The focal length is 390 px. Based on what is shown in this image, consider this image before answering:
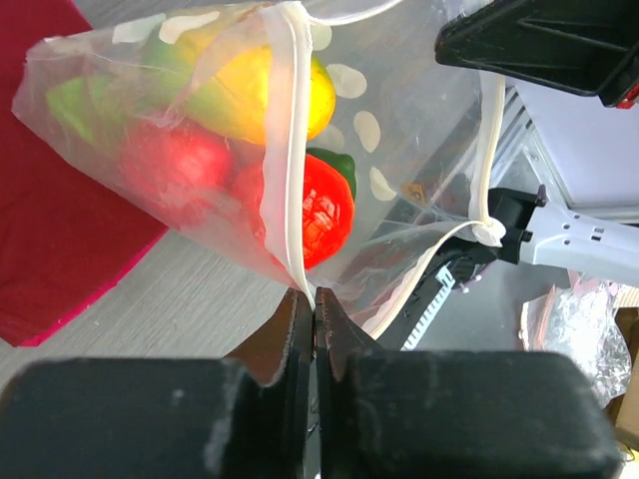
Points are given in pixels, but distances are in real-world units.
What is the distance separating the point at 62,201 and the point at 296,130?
298 millimetres

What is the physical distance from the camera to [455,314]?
61.4 centimetres

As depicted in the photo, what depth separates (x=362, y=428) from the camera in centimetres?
3.5

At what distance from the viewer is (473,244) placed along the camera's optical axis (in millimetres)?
481

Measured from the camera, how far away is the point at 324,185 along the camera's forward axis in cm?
22.1

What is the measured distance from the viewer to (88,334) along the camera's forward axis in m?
0.357

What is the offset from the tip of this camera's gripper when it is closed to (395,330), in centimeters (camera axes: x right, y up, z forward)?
(10.9, -10.6, 39.7)

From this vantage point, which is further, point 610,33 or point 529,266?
point 529,266

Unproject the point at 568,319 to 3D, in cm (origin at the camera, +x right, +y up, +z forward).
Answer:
(47.4, -14.9, 74.0)

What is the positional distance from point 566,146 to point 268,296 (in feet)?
1.979

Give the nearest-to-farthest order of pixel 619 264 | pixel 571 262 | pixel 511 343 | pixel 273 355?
1. pixel 273 355
2. pixel 619 264
3. pixel 571 262
4. pixel 511 343

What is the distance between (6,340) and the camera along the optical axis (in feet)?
1.021

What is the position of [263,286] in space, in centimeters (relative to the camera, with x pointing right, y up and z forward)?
(-6.5, -5.1, 44.7)

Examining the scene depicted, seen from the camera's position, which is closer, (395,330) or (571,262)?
(571,262)

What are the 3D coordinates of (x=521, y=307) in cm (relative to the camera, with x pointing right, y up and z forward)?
(36.3, -11.9, 70.3)

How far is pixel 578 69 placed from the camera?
0.613 ft

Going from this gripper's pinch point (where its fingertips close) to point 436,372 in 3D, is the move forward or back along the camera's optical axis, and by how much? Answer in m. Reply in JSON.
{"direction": "back", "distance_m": 0.116}

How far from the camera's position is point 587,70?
186 mm

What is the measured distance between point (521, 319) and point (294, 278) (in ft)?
2.282

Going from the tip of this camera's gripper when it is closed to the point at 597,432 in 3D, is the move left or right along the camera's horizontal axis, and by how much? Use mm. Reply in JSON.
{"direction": "right", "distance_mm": 25}

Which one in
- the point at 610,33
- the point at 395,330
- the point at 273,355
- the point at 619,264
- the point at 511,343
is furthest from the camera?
the point at 511,343

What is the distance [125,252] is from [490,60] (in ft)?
1.033

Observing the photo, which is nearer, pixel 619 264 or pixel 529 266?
pixel 619 264

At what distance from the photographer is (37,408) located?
0.031 meters

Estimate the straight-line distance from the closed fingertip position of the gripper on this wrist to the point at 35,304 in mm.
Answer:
271

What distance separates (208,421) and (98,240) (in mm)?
351
